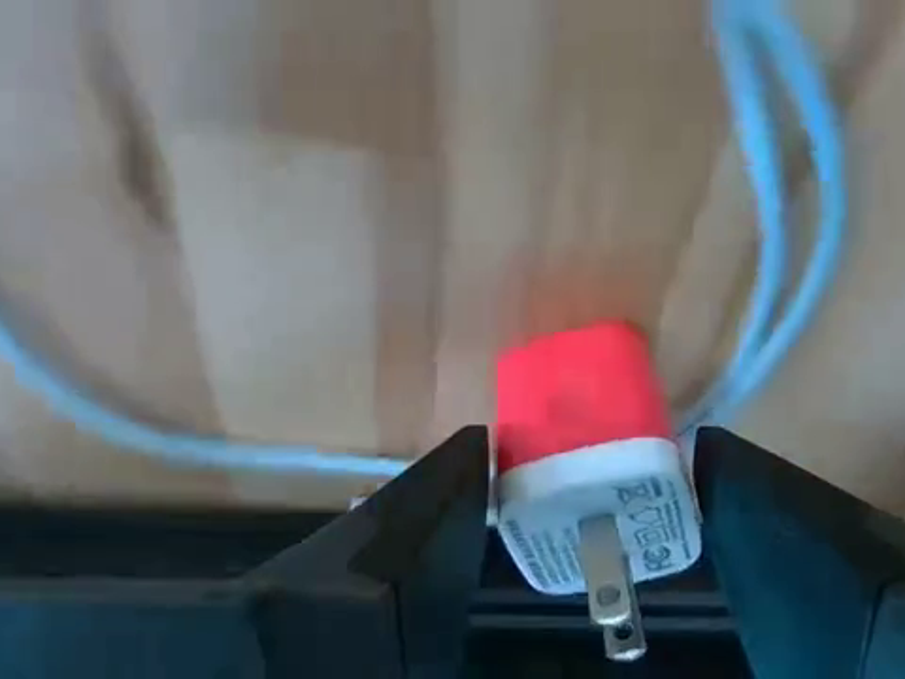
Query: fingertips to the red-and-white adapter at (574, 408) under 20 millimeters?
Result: yes
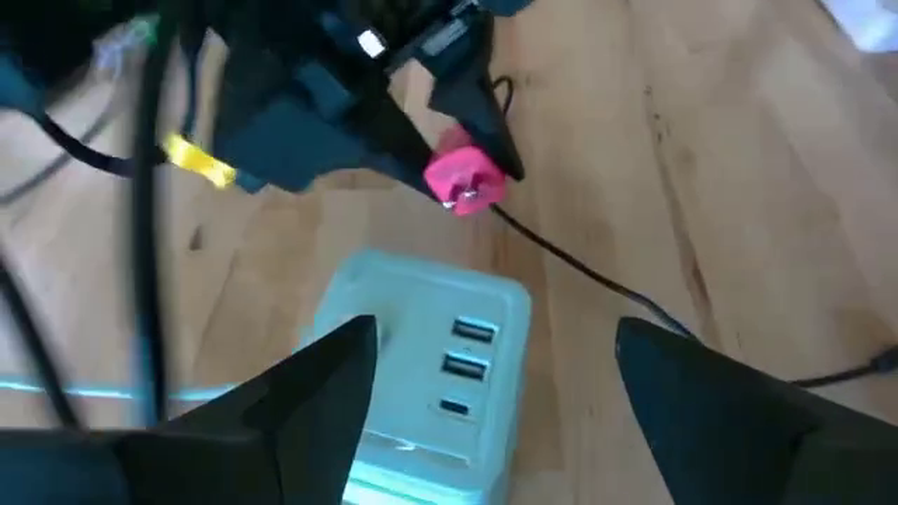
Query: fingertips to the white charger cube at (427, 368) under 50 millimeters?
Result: yes
